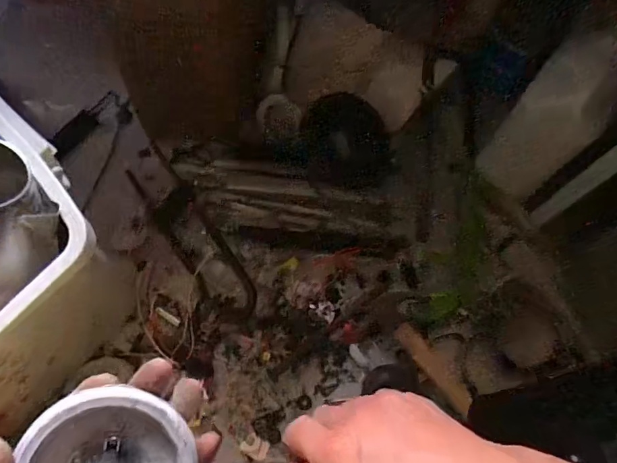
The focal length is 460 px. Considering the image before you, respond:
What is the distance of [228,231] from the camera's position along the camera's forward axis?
749 millimetres

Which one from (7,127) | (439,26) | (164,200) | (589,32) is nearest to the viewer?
(7,127)

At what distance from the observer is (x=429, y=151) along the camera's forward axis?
74.0cm

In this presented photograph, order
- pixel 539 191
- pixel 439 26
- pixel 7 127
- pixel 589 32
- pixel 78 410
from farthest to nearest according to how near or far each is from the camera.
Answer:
pixel 439 26, pixel 539 191, pixel 589 32, pixel 7 127, pixel 78 410

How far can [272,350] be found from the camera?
69.6cm

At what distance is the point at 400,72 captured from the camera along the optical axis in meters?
0.743

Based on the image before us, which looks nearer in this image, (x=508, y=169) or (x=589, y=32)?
(x=589, y=32)

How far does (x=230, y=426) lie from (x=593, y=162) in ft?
1.939

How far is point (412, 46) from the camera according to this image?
730 millimetres

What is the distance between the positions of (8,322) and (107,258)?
0.327 metres

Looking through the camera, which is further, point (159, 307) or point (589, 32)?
point (159, 307)

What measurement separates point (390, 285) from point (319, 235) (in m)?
0.139

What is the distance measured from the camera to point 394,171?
2.498 ft

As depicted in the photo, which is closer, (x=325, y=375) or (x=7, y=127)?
(x=7, y=127)

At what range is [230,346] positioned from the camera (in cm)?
68.9

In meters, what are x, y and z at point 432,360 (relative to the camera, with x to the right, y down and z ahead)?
(0.175, 0.183, 0.658)

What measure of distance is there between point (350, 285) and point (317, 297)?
0.056m

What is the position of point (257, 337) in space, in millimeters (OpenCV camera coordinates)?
(-78, 163, 695)

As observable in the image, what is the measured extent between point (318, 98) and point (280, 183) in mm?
156

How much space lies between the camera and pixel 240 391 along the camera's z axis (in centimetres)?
67.5

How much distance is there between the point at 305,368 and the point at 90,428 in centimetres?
46.3

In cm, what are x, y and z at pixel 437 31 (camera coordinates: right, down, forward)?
(19.7, -30.5, 70.9)

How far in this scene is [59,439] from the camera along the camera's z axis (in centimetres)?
25.2
